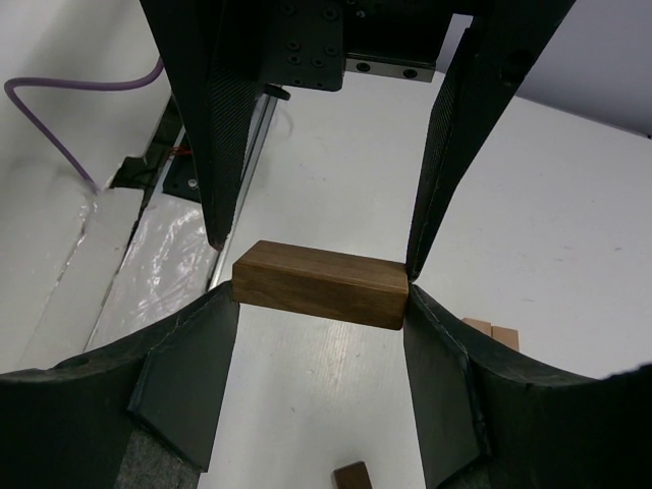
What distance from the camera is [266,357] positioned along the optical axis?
1.372 feet

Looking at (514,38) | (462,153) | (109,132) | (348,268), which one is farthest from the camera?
(109,132)

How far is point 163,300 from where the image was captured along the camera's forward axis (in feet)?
1.366

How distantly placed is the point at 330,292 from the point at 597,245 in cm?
58.4

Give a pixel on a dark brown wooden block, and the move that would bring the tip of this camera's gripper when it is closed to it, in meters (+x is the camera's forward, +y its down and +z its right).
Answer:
[322,284], offset (-0.014, -0.004, 0.001)

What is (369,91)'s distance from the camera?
0.616 metres

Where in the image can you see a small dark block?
(351, 477)

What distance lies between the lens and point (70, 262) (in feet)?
1.397

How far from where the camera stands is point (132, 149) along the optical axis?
1.638 ft

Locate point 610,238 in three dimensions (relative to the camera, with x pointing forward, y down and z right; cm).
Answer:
(58.7, -0.5, 40.9)

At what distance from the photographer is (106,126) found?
1.652ft

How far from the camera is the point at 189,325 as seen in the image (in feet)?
0.329

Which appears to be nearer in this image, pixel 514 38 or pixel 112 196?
pixel 514 38

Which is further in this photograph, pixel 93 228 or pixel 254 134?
pixel 254 134

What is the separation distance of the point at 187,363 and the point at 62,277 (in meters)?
0.406

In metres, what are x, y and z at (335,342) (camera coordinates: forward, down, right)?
(0.440, 0.110, 0.002)

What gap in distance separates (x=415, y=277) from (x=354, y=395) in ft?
1.003

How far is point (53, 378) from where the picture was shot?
61 millimetres

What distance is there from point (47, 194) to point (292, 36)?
437 millimetres
